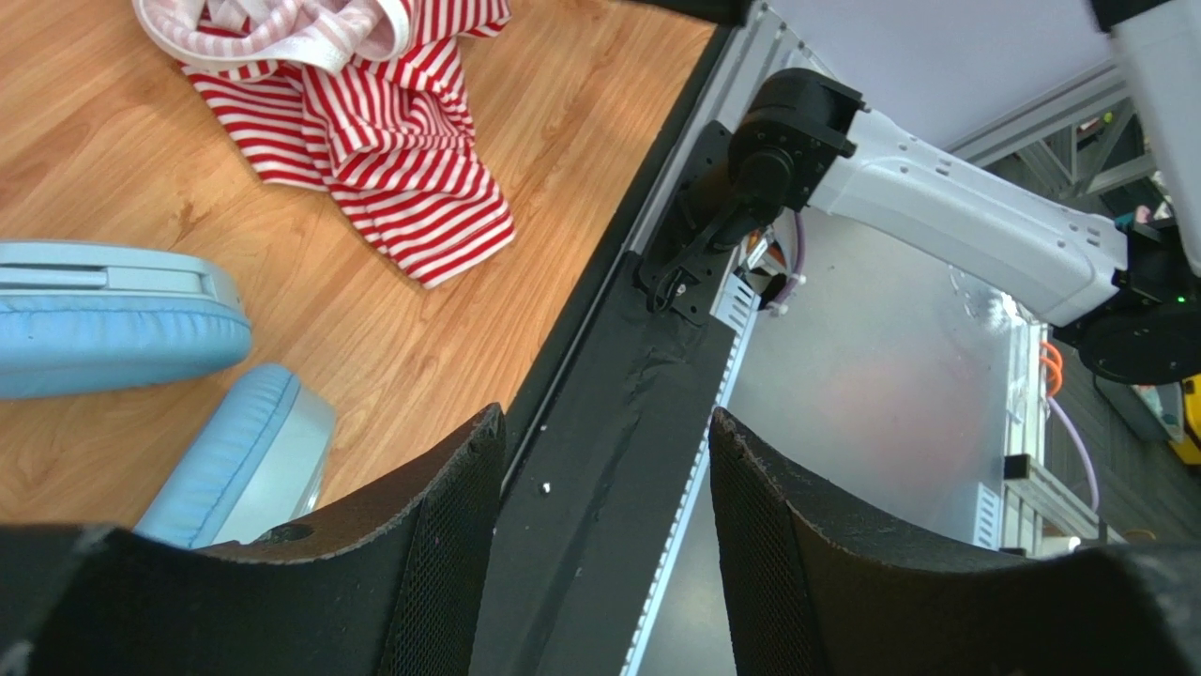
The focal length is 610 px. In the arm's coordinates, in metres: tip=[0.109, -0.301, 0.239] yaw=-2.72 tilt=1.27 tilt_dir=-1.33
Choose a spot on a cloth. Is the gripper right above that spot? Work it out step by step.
Cloth: pixel (326, 76)
Where the gripper would land: (398, 497)
Error right in the image ≈ -0.076 m
Error up in the image ≈ 0.215 m
Image right, in the arm's axes = (cos(yaw), sin(yaw)) = (cos(-2.72), sin(-2.72)) = (-0.912, -0.409)
Image up, in the arm's axes = (-sin(yaw), cos(yaw)) = (0.409, -0.912)
Move = error right · image right + error up · image up = -0.076 · (-0.912, -0.409) + 0.215 · (0.409, -0.912) = (0.157, -0.165) m
Target = tip + move = (0.109, -0.301) + (0.157, -0.165) = (0.266, -0.466) m
Distance to move = √(0.157² + (-0.165)²) = 0.228 m
Lined up (within 0.02 m)? 0.228 ≥ 0.02, so no
